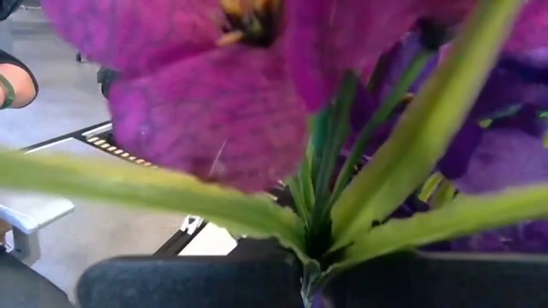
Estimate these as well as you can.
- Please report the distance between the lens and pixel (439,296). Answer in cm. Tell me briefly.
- Along the camera's viewing axis, pixel (439,296) is 3.5 centimetres out.
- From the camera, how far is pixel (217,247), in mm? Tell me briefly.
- From where the picture was taken, pixel (217,247) is about 365 millimetres away.
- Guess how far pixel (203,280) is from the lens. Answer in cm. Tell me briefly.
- Pixel (203,280) is at a depth of 3.5 centimetres.
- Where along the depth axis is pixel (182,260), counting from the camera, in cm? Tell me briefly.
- The estimated depth of pixel (182,260) from the camera is 3.5 centimetres.
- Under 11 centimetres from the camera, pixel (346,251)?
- Yes
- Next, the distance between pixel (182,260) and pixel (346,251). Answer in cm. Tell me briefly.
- Going straight from pixel (182,260) to pixel (346,251) covers 4.1 centimetres.
